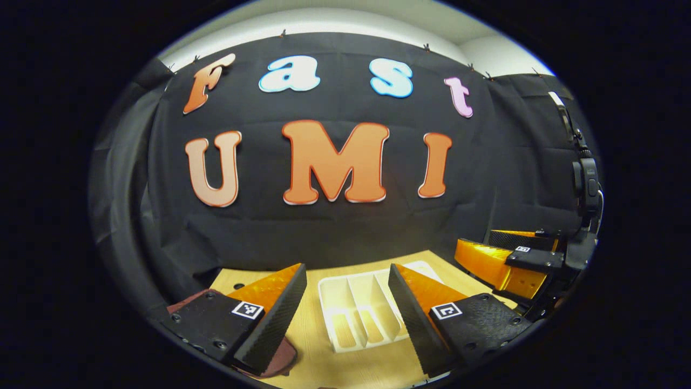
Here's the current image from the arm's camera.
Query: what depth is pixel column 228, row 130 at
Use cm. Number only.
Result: 42.9
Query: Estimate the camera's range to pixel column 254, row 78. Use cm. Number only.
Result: 38.5
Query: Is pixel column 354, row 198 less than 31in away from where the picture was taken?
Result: yes
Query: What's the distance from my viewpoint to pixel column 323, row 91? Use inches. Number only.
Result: 17.7
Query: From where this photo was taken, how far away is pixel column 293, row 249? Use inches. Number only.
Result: 24.0
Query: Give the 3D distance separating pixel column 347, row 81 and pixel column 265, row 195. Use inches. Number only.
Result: 20.2
